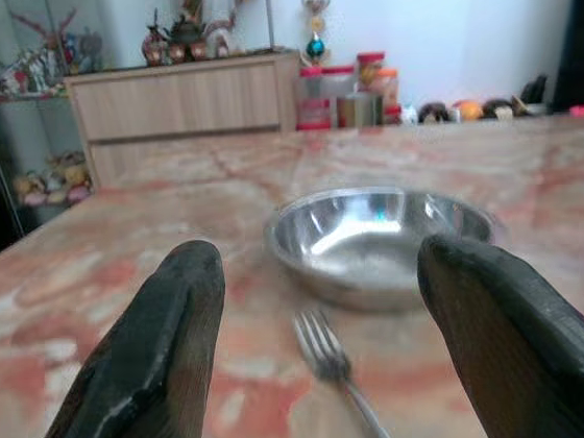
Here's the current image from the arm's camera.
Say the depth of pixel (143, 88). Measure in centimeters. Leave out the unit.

105.7

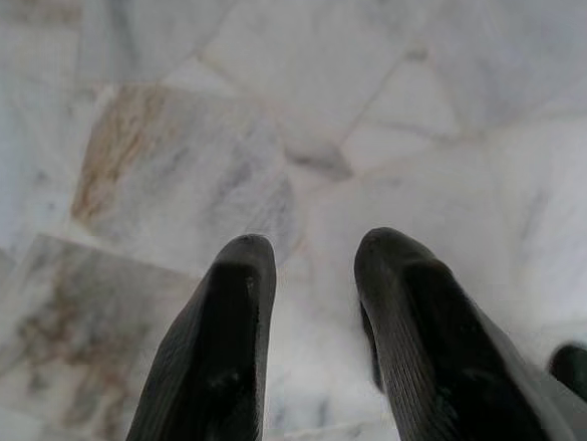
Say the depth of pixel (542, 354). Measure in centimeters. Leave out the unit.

63.2

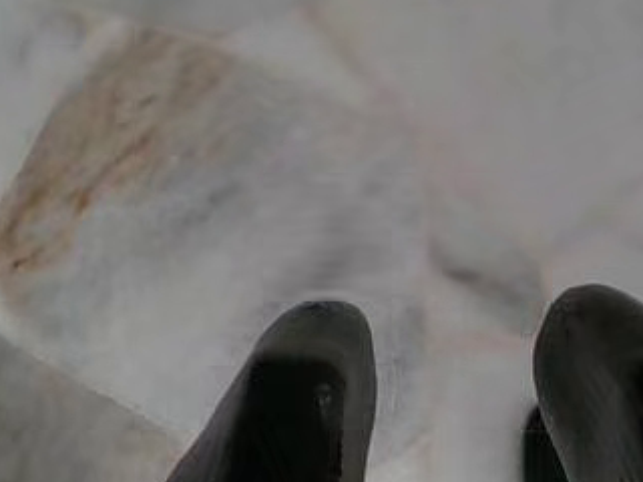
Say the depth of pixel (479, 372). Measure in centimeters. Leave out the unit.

66.6

